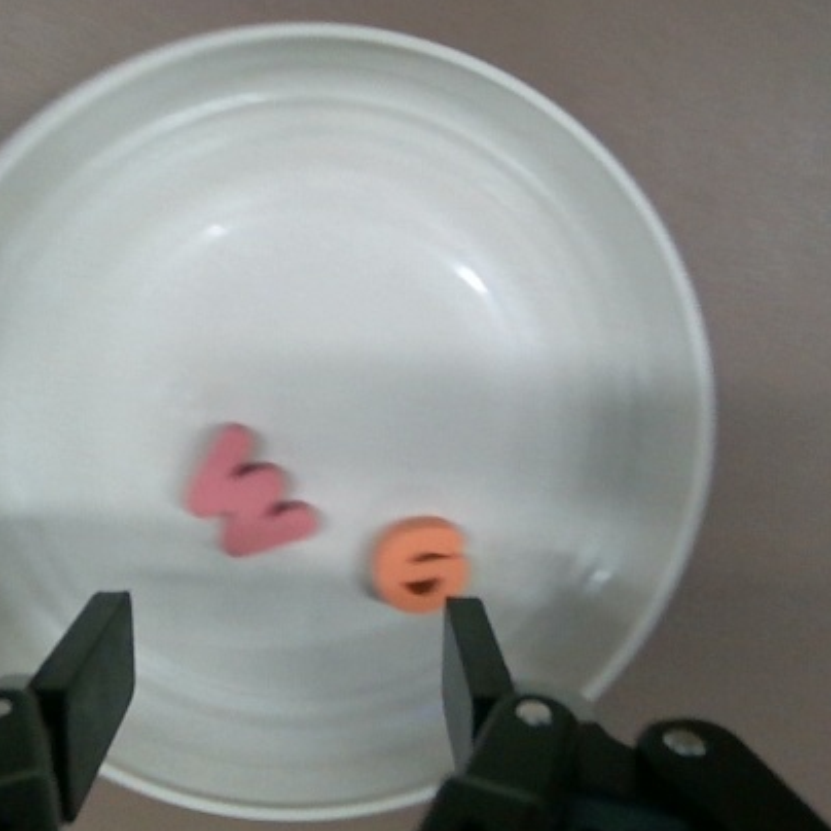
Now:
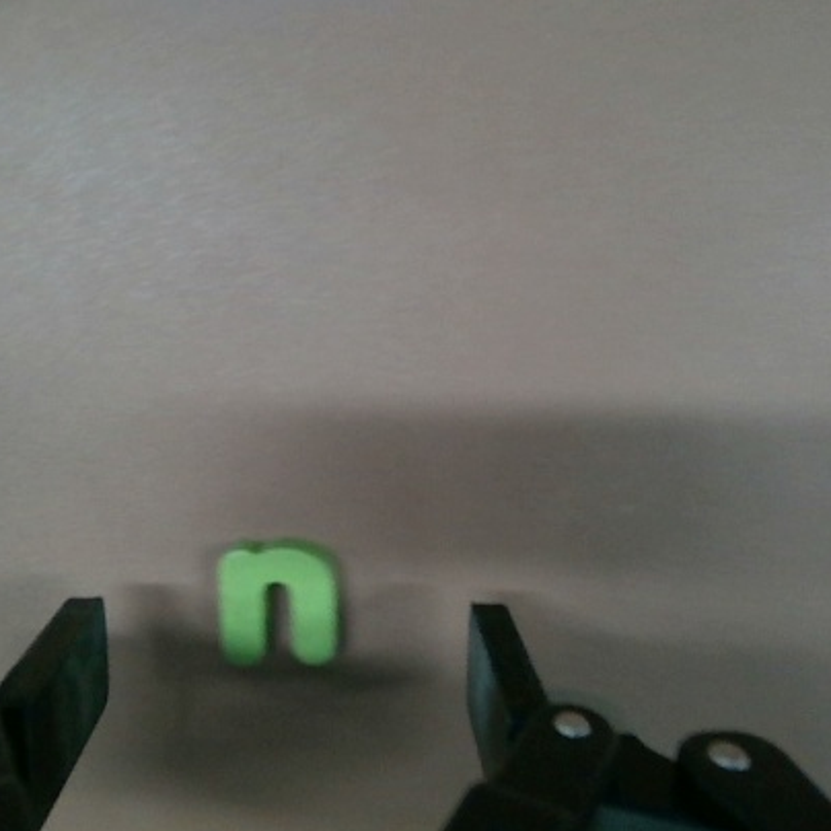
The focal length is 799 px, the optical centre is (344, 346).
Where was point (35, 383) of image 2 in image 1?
out of view
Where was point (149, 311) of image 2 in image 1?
out of view
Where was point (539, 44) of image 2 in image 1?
out of view
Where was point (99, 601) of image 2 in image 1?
on the gripper
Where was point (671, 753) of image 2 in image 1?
on the gripper
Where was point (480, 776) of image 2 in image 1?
on the gripper
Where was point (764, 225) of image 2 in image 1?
out of view
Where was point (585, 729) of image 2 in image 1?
on the gripper
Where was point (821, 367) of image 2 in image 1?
out of view
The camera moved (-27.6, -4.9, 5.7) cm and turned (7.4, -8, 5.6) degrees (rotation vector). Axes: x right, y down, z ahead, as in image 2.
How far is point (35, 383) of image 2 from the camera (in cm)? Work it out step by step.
Same point in image 1: out of view, so can't triangulate
Depth ≈ 17.1 cm
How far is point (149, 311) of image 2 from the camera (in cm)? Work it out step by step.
Same point in image 1: out of view, so can't triangulate
Depth ≈ 16.9 cm
